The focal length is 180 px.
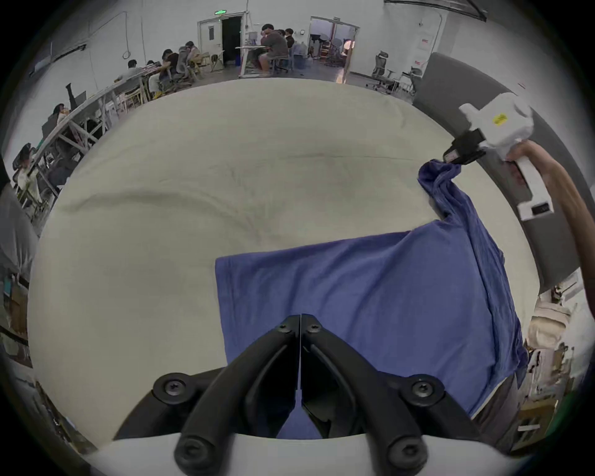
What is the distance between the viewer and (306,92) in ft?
1.842

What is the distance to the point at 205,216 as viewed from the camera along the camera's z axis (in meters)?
0.218

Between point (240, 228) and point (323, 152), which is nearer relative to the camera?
point (240, 228)

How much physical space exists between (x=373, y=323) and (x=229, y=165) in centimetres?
31.5

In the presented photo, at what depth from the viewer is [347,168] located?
11.71 inches

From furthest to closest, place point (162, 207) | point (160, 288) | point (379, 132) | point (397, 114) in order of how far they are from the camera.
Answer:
point (397, 114) → point (379, 132) → point (162, 207) → point (160, 288)

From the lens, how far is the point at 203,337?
14.8cm

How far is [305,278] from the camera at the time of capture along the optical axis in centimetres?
19.0

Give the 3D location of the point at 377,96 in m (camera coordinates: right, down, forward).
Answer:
(0.459, -0.820, 0.730)

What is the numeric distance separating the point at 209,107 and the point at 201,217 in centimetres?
47.8

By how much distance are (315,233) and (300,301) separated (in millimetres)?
87

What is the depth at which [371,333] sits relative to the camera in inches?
6.44

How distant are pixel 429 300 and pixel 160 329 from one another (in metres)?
0.336

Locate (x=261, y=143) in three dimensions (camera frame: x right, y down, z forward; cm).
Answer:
(-7.3, -19.1, 31.6)

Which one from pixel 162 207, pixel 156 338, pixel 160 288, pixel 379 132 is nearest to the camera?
pixel 156 338

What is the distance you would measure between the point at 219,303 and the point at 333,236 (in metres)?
0.157

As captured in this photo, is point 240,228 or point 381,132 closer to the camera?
point 240,228

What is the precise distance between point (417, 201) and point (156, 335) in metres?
0.449

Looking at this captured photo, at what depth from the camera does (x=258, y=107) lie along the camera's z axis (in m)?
0.427

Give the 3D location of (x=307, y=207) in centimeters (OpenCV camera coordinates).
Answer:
(1.3, -4.3, 24.1)

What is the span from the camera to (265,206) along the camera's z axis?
235 mm

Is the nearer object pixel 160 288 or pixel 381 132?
pixel 160 288

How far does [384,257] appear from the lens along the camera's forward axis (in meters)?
0.211
